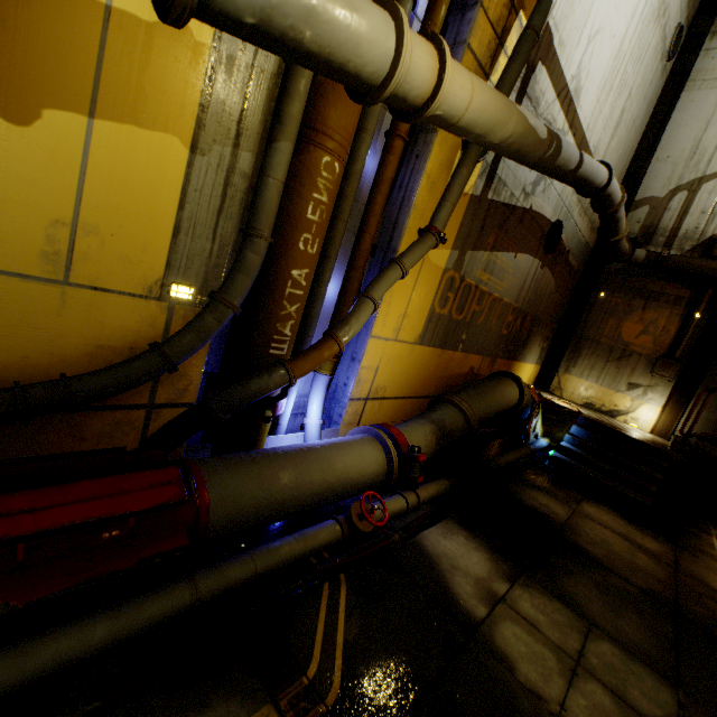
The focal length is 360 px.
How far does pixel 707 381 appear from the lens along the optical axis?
9867mm

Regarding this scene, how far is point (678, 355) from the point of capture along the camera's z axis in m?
10.3

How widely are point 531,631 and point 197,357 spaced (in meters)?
4.29

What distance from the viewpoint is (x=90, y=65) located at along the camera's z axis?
7.86 feet

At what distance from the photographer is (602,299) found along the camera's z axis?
11594mm

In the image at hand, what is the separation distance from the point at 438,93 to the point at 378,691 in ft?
15.0

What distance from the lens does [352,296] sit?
4.93 m

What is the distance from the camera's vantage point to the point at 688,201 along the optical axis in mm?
10367

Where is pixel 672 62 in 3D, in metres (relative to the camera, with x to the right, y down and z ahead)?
(9.25, -8.72, 10.55)

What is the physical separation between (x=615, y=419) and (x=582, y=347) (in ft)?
8.00

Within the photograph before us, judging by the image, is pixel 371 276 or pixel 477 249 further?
pixel 477 249

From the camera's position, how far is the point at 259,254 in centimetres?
344

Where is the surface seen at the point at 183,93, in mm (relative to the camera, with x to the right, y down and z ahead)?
(-1369, -2069, 2799)

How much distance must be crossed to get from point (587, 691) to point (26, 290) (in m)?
5.51

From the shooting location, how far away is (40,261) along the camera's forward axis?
258cm

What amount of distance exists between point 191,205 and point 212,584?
304 cm

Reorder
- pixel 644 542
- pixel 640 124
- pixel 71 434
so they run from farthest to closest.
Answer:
pixel 640 124 → pixel 644 542 → pixel 71 434

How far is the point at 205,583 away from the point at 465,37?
6659mm

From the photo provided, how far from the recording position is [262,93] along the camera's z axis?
3191 mm

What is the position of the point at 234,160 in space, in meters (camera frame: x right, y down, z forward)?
(-1.12, -1.78, 3.23)

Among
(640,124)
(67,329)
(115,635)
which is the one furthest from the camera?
(640,124)

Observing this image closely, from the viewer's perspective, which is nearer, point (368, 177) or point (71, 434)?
point (71, 434)

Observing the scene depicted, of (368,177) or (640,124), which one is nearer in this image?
(368,177)
